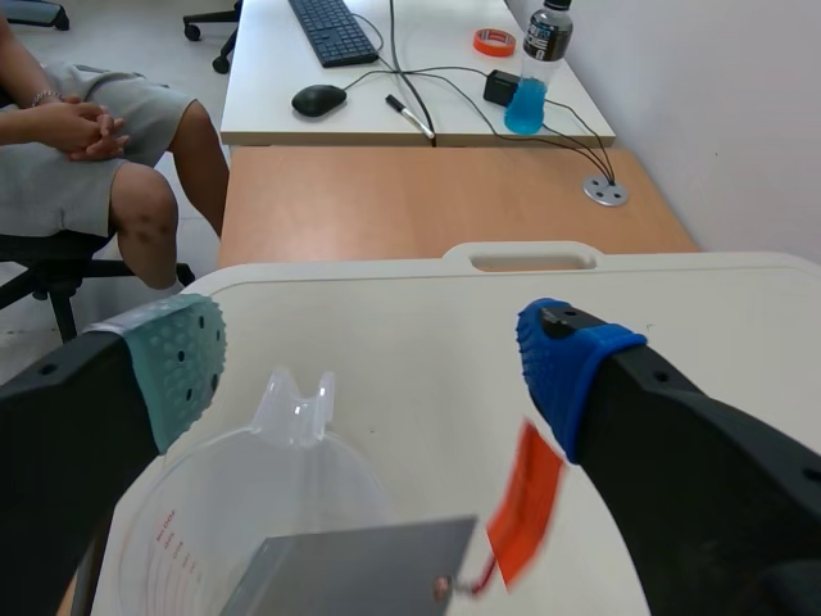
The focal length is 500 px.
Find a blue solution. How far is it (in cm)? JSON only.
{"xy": [526, 109], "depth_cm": 85.0}
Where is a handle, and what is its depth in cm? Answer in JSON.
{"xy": [480, 256], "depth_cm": 39.9}
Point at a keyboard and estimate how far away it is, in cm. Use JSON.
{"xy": [340, 44], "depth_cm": 96.8}
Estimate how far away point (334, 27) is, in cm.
100.6
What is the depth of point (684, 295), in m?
0.383
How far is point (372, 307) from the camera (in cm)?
34.7
